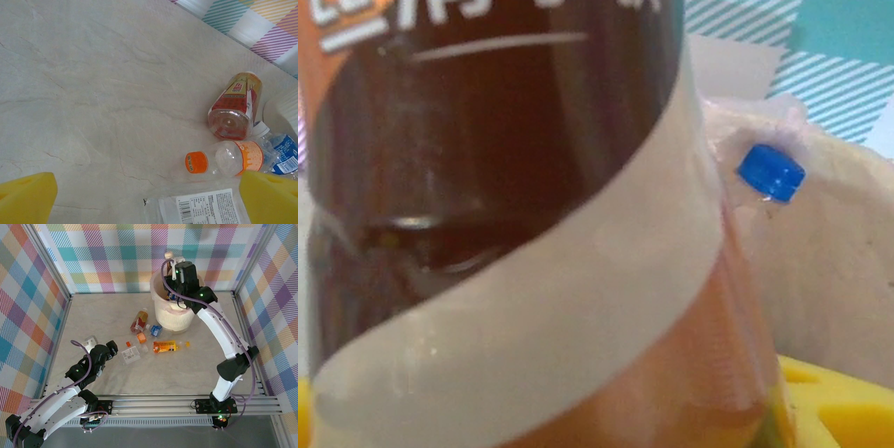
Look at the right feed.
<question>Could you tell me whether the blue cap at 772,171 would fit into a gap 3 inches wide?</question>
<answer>Yes.</answer>
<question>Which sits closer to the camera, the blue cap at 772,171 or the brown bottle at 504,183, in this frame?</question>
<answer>The brown bottle, it seems.</answer>
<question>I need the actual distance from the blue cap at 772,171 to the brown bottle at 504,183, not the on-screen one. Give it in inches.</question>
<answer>Just about 9.6 inches.</answer>
